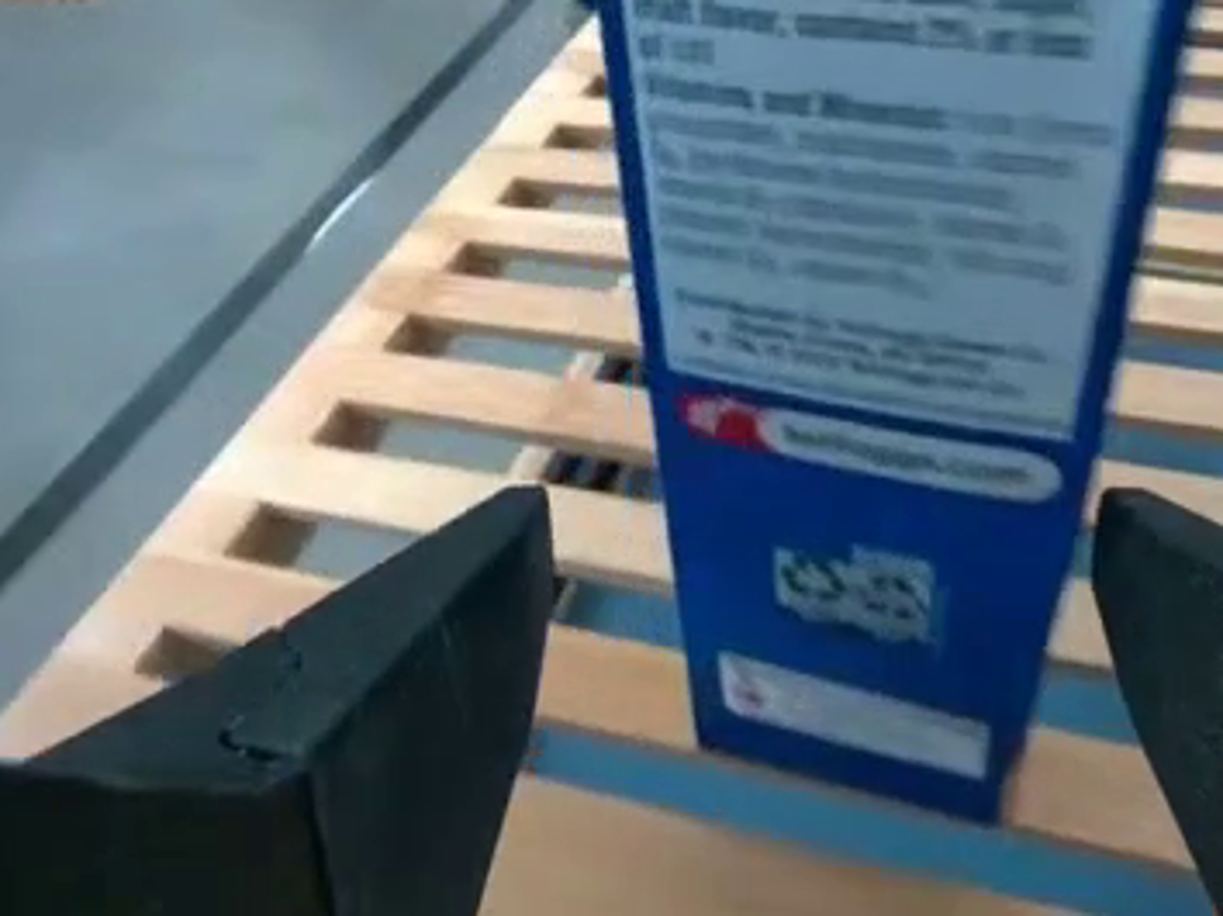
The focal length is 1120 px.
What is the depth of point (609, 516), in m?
0.183
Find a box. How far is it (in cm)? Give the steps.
Position in the image: (889, 298)
Edges: (633, 264), (1134, 264)
Span in the image = 1134 - 633 = 501 px
Real span ≈ 4.9 cm
Distance = focal length · real span / span in the image = 1120 · 4.9 / 501 = 11.0 cm
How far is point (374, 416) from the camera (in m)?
0.225
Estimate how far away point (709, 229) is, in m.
0.112
